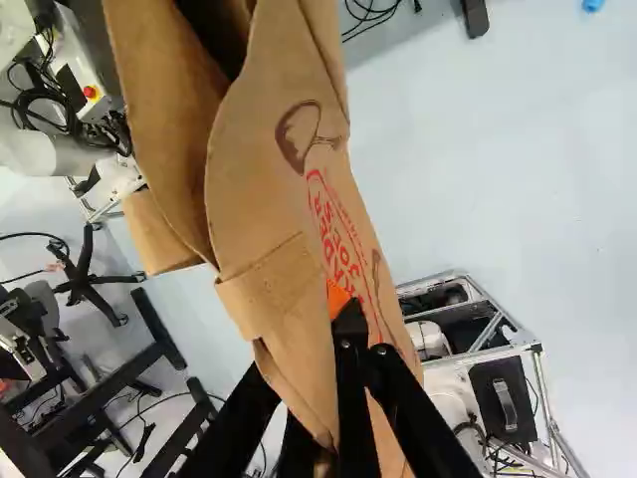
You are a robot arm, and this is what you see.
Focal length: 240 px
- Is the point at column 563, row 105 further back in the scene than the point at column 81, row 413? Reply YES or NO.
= NO
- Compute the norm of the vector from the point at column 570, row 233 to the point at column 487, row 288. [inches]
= 15.6
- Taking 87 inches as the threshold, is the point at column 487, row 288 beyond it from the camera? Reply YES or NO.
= NO
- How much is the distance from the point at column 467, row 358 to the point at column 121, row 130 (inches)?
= 46.4
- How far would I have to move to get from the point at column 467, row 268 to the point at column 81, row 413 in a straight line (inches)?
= 74.1
